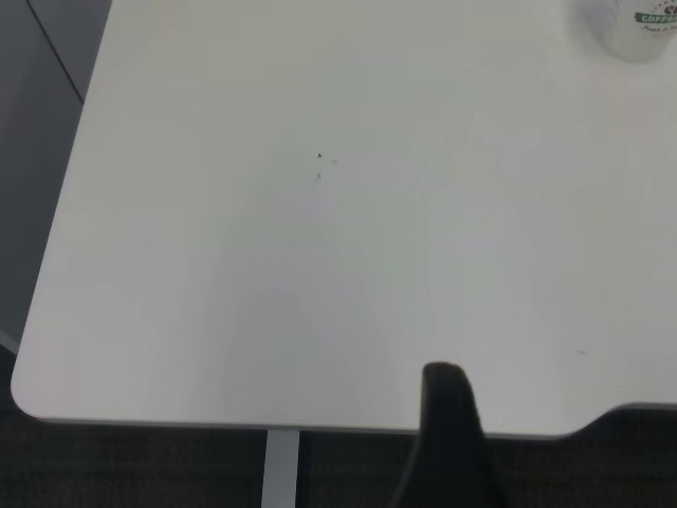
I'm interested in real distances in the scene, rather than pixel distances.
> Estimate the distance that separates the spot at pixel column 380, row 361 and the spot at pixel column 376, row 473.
0.844 m.
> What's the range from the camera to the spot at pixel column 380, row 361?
0.481 m.
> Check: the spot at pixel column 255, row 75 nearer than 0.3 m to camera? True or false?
False.
